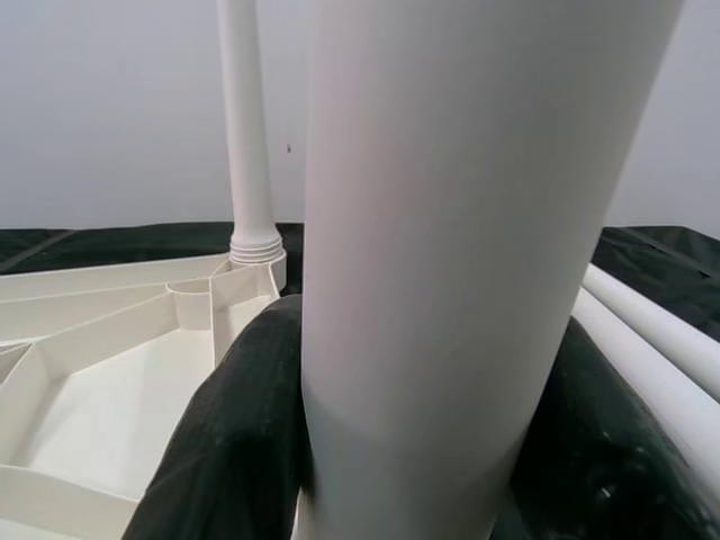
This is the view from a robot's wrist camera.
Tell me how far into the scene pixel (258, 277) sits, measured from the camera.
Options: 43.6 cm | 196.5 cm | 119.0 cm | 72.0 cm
43.6 cm
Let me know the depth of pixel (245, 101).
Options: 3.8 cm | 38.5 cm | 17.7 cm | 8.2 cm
38.5 cm
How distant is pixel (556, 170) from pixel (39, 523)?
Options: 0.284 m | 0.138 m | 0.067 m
0.284 m
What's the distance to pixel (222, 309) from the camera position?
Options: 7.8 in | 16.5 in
16.5 in
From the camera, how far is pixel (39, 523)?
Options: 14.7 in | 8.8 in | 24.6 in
8.8 in
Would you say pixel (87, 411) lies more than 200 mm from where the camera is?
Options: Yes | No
Yes
